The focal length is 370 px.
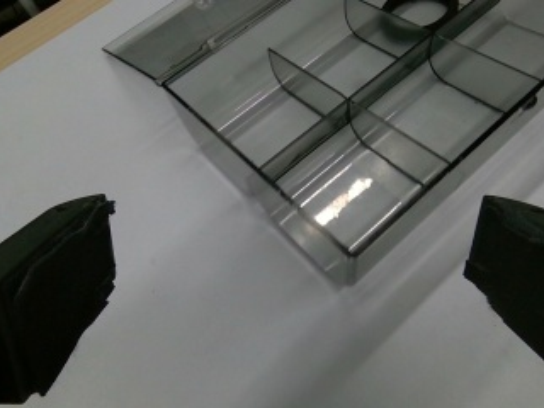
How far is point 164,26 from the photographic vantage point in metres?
0.273

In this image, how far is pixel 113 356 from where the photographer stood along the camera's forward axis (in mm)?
158

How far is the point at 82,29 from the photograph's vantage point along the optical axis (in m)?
0.292

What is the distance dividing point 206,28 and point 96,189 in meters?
0.141

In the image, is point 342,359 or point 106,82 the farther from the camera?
point 106,82

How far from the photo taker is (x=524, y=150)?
17.4 cm

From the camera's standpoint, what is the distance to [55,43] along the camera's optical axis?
288mm

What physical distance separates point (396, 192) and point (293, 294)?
6.8 cm

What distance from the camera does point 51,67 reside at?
0.273 m

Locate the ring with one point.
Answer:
(422, 7)

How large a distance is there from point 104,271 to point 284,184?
0.373 ft

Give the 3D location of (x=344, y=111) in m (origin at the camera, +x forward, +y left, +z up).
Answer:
(0.180, -0.035, 0.045)

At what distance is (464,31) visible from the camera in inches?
8.27

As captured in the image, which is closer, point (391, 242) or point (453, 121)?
point (391, 242)

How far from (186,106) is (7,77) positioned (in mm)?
208

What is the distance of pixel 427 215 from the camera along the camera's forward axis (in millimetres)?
155

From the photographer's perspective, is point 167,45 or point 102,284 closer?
point 102,284

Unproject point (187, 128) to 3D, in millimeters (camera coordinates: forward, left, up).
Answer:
(216, 50, 44)
